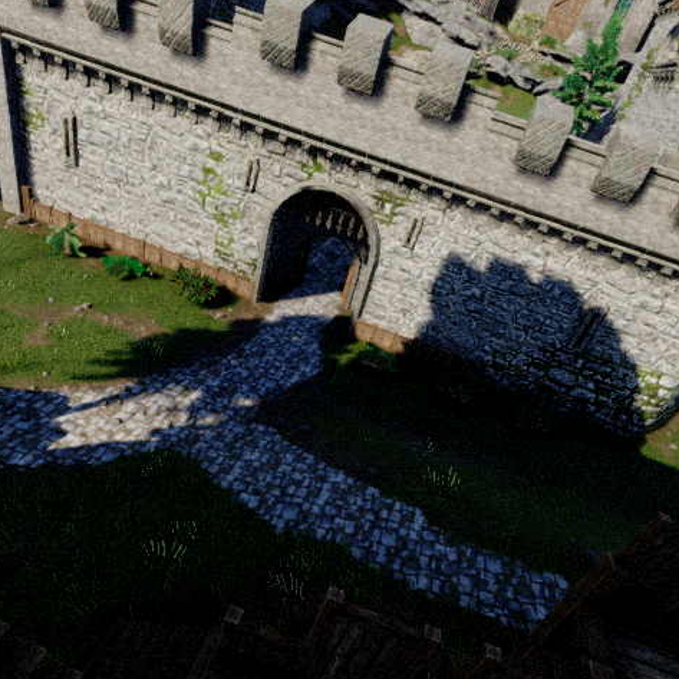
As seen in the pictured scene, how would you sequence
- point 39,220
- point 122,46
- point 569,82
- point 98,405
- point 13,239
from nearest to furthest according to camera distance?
1. point 98,405
2. point 122,46
3. point 13,239
4. point 39,220
5. point 569,82

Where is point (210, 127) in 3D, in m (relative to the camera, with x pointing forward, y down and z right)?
(19.54, -8.94, -5.40)

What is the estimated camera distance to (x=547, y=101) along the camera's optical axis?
15.9 meters

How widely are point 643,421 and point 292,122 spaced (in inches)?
804

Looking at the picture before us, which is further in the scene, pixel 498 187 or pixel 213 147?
pixel 213 147

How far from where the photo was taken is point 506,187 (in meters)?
17.2

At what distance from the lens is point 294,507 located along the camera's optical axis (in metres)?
13.1

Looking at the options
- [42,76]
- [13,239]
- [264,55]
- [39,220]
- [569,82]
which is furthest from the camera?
[569,82]

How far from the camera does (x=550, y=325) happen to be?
64.9ft

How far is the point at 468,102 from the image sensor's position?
16.1 m

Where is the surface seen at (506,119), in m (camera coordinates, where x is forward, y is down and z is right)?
(16.14, -7.85, 5.98)

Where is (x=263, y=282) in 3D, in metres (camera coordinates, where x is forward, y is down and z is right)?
(22.37, -2.78, -3.63)

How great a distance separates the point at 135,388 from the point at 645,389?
69.4 ft

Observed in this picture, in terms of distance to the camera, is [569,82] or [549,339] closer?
[549,339]

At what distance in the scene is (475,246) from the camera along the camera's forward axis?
1900cm

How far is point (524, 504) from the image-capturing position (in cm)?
1493

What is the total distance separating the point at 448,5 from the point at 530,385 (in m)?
43.8

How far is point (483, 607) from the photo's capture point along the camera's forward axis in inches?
410

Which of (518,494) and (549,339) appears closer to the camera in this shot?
(518,494)

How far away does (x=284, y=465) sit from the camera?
47.6ft

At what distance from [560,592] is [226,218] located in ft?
62.0

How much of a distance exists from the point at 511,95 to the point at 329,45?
110 feet

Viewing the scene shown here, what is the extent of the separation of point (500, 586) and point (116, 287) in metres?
19.0
